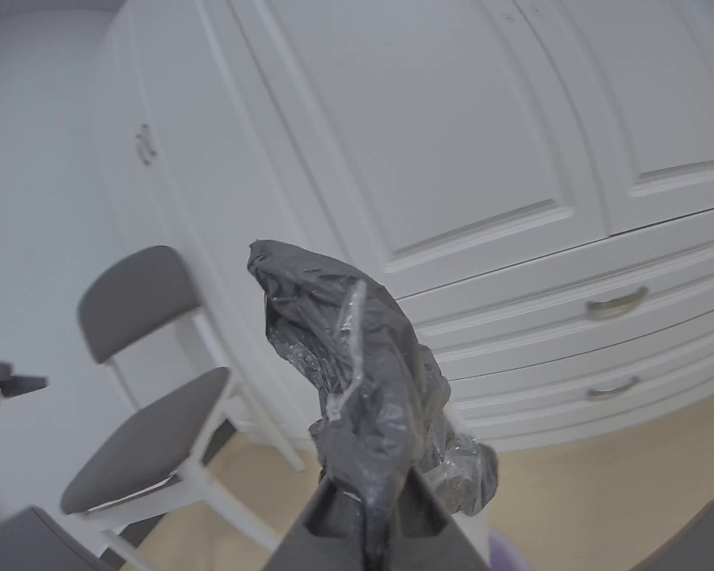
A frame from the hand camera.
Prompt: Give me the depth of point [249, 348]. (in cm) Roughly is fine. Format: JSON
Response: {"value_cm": 61}

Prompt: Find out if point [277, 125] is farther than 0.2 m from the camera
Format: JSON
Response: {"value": true}

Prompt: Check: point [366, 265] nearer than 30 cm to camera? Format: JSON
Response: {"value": false}

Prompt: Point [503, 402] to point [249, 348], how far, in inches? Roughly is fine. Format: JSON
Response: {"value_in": 24}

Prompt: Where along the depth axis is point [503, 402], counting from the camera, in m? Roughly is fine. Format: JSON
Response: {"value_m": 0.40}

